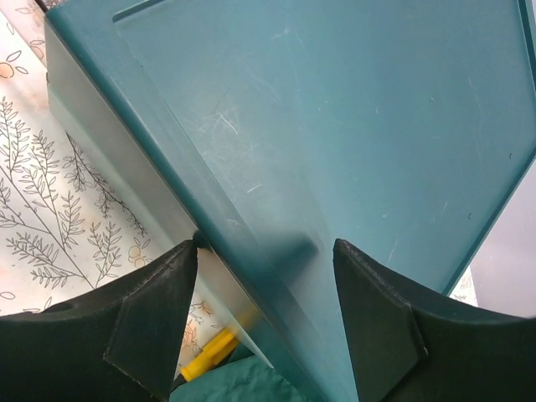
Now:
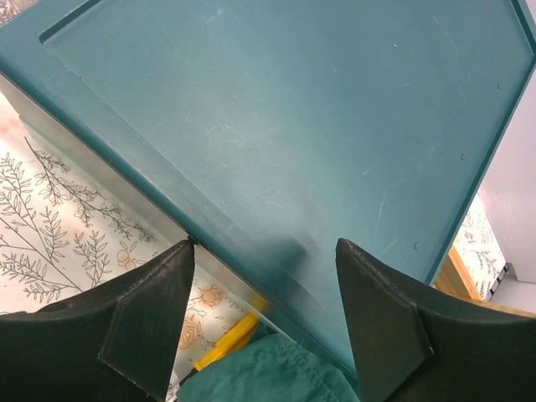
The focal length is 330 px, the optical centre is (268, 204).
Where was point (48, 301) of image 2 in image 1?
[54, 287]
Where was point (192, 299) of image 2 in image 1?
[192, 304]
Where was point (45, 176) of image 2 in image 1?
[74, 160]
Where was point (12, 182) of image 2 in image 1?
[40, 161]
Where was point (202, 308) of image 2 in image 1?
[200, 315]
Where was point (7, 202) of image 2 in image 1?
[31, 180]
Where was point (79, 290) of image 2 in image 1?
[85, 280]
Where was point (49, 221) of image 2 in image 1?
[69, 206]
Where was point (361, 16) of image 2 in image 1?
[416, 69]
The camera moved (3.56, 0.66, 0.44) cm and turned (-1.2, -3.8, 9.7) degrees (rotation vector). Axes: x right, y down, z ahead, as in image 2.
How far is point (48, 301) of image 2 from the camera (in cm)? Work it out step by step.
Match in image 1: (54, 287)
Lens distortion: small
Corrected for the turn = (54, 287) rotated by (1.2, 3.8, -9.7) degrees = (100, 308)
Shift in x = 100 - 48 = 52 px
Pixels from centre = 100 - 268 = -168 px
Depth = (focal length * move right - pixels from centre * move ahead) / shift = (330 * 3.56 - (-168) * 0.44) / 52 = (1174.8 - (-73.92)) / 52 = 1248.72 / 52 = 24.0 cm
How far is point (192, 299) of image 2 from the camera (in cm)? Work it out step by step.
Match in image 1: (192, 304)
Lens distortion: small
Corrected for the turn = (192, 304) rotated by (1.2, 3.8, -9.7) degrees = (232, 305)
Shift in x = 232 - 192 = 40 px
Pixels from centre = 232 - 268 = -36 px
Depth = (focal length * move right - pixels from centre * move ahead) / shift = (330 * 3.56 - (-36) * 0.44) / 40 = (1174.8 - (-15.84)) / 40 = 1190.64 / 40 = 29.8 cm
